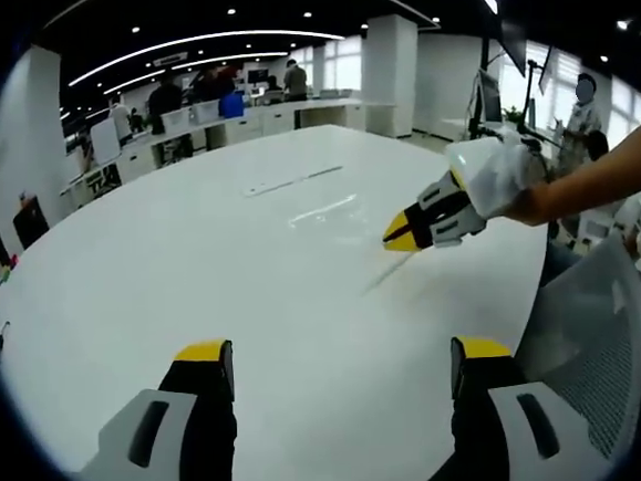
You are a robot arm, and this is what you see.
### How distant is point 413,93 from point 486,160?
(a) 148.4 cm
(b) 278.7 cm
(c) 523.6 cm
(d) 983.8 cm
c

### How distant is point 422,61 from the white round table at 178,255?
(a) 254.4 cm
(b) 385.9 cm
(c) 167.8 cm
(d) 585.2 cm
d

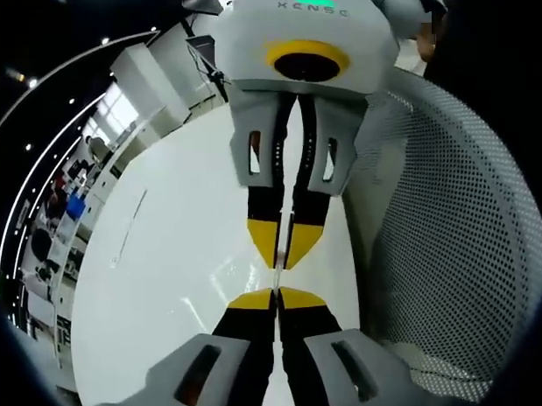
### How distant is the white desk at 162,281 from point 116,155?
(a) 328.2 cm
(b) 1107.1 cm
(c) 178.7 cm
(d) 602.8 cm
a

### How distant is point 126,150 from point 208,350?
(a) 237.3 cm
(b) 385.8 cm
b

